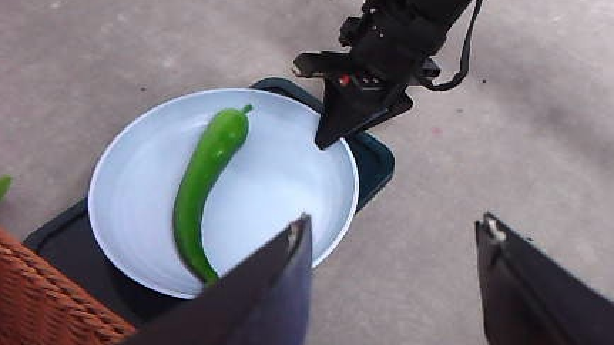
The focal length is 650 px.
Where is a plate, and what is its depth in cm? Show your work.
Location: (279, 177)
Endpoints: (90, 221), (350, 155)
Apparent span = sqrt((350 - 90)**2 + (221 - 155)**2) = 268 px
True span ~ 20.6 cm
Depth = focal length * true span / apparent span = 650 * 20.6 / 268 = 50.0 cm
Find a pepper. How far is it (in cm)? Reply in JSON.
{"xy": [222, 137], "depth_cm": 55.5}
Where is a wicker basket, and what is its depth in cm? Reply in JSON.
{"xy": [2, 305], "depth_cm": 42.4}
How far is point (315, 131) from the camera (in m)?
0.577
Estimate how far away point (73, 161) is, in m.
0.541
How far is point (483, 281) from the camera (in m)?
0.122
